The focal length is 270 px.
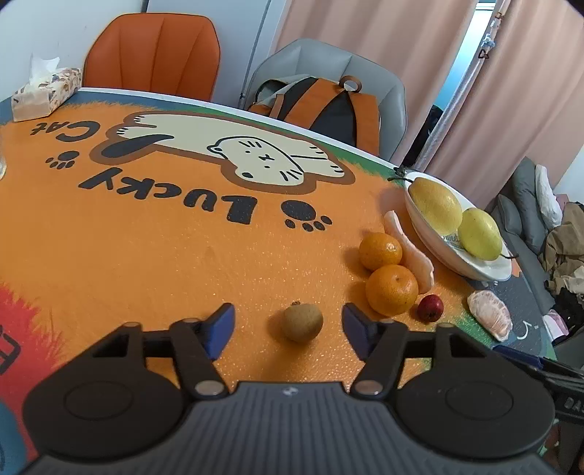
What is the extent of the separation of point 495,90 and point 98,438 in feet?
6.310

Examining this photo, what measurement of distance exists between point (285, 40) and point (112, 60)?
90.2 centimetres

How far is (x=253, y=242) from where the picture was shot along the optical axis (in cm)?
22.7

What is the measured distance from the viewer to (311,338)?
17.0 cm

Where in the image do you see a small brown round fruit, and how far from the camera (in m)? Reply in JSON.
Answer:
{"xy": [302, 323], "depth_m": 0.164}

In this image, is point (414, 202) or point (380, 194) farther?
point (380, 194)

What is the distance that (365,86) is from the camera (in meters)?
0.703

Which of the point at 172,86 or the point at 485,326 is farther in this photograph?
the point at 172,86

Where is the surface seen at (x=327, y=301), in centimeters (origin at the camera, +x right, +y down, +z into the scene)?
(3.0, 4.6, 20.9)

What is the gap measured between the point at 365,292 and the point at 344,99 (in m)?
0.628

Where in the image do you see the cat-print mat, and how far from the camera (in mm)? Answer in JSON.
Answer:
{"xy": [164, 249], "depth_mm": 193}

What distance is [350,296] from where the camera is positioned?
0.720ft

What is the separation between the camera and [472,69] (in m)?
1.046

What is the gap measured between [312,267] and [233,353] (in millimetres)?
102

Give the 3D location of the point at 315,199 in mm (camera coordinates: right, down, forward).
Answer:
(30, -50, 302)

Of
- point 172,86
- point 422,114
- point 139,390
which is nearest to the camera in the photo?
point 139,390

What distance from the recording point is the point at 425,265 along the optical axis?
207 mm

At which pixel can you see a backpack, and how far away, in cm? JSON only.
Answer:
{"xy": [321, 106], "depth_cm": 63.9}

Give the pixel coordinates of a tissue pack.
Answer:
(43,93)

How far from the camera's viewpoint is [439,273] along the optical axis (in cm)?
28.5

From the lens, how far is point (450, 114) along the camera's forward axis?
1269 millimetres
